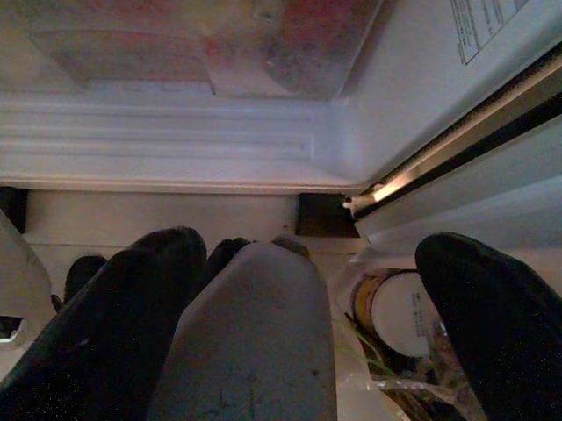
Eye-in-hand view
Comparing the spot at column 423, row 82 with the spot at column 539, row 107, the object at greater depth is the spot at column 423, row 82.
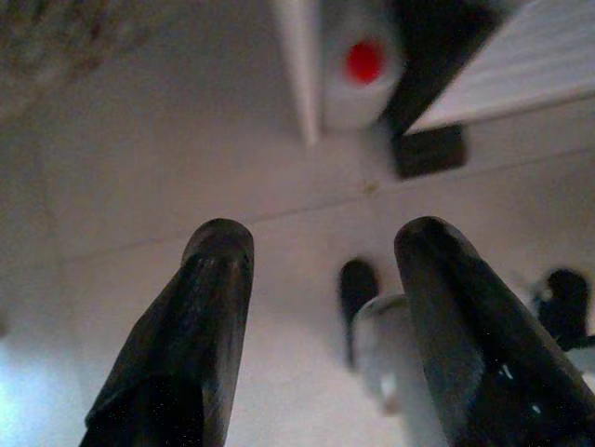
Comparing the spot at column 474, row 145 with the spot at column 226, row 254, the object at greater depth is the spot at column 474, row 145.
